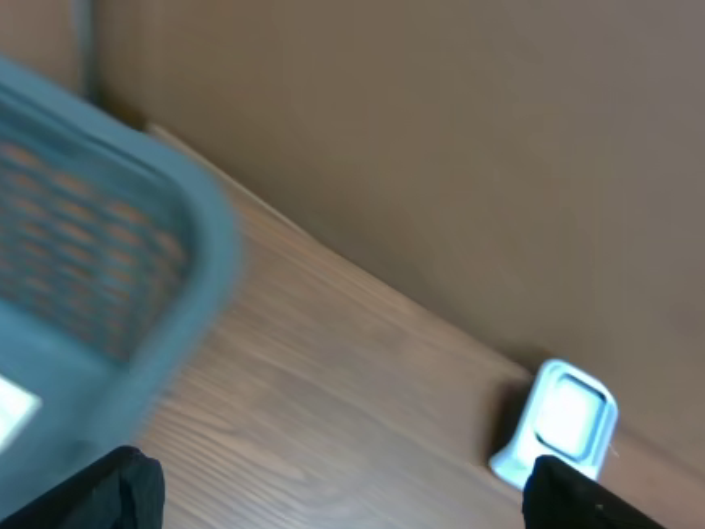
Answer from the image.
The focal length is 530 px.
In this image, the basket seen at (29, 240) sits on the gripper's left.
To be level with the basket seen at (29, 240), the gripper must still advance twenty-eight centimetres.
